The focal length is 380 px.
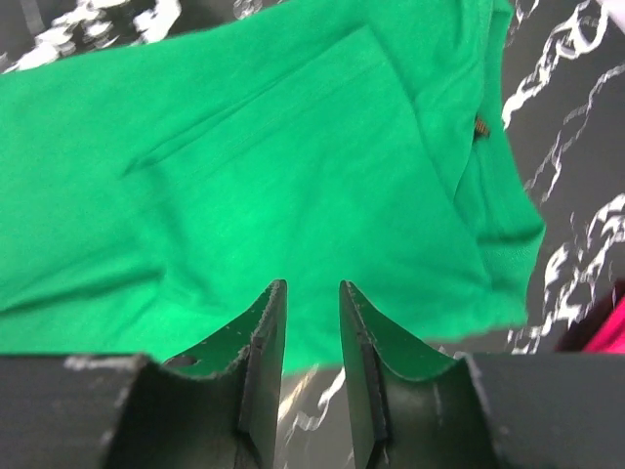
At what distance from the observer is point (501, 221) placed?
0.252 m

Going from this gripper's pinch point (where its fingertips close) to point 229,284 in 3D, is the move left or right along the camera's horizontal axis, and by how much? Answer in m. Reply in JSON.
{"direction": "left", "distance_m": 0.053}

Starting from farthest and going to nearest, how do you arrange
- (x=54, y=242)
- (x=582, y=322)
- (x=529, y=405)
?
(x=582, y=322) > (x=54, y=242) > (x=529, y=405)

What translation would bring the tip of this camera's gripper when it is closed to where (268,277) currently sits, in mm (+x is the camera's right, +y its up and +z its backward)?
(-29, -6, -94)

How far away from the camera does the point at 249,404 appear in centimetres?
6.8

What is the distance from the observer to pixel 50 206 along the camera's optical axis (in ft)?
0.737

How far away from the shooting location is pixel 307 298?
249mm

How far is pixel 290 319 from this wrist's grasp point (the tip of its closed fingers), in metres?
0.108

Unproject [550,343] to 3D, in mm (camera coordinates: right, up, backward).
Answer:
(173, -77, -280)

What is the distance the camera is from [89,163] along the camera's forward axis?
0.221 m

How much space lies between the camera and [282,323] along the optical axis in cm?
12.6

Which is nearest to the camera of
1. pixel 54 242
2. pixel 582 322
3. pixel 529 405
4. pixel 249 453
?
pixel 529 405

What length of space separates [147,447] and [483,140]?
0.834 feet

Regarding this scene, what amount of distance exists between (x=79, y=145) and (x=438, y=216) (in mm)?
221

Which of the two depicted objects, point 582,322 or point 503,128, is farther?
point 582,322

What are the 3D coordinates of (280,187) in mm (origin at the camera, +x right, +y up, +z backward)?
(-22, 31, -231)

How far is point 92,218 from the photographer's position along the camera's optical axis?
0.744 ft

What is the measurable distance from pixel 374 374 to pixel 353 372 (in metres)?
0.030

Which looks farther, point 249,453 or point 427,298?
point 427,298

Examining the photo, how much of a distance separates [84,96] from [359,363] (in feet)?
0.726

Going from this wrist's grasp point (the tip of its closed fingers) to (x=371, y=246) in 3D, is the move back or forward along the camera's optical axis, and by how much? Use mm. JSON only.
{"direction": "forward", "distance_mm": 96}

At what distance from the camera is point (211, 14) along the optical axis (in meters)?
0.214

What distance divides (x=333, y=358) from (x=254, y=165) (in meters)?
0.138

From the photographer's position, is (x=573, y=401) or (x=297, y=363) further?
(x=297, y=363)

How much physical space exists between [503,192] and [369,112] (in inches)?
4.08

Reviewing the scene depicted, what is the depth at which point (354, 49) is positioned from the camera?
219 millimetres

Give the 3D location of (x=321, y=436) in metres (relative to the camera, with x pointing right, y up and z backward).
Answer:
(0.004, -0.144, -0.278)
